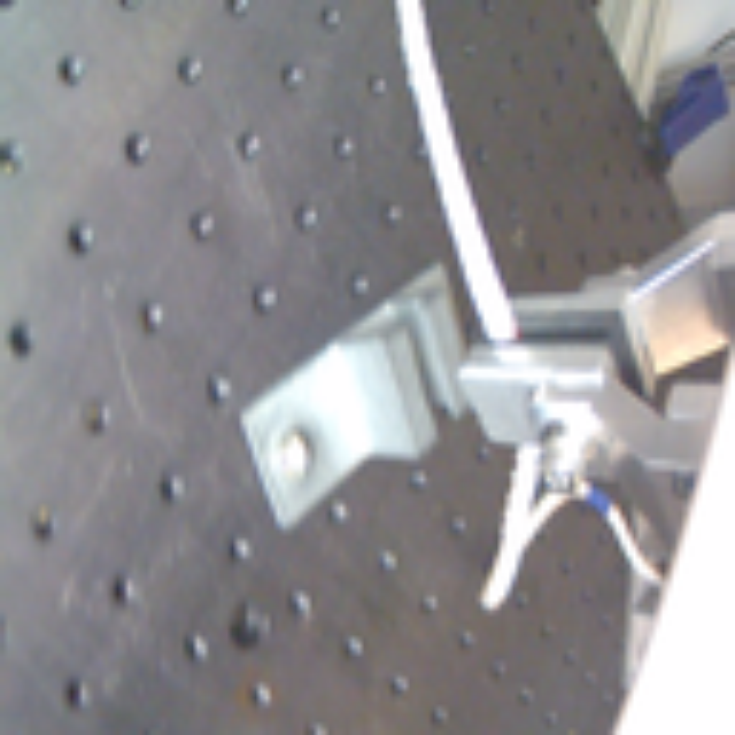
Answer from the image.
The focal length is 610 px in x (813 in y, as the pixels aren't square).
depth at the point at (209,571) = 16 centimeters.
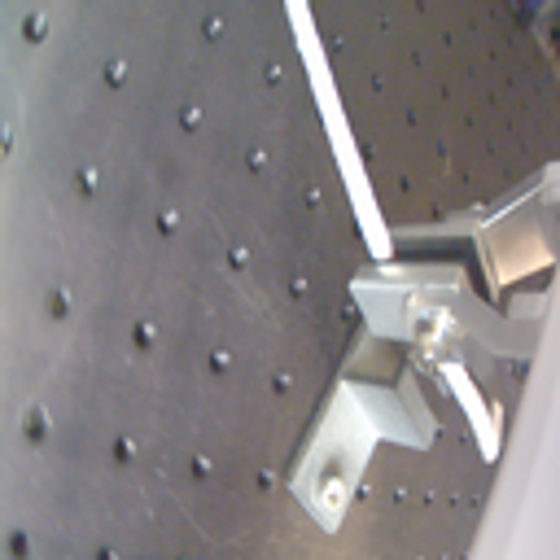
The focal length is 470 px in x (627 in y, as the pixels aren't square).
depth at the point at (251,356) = 15 centimeters.
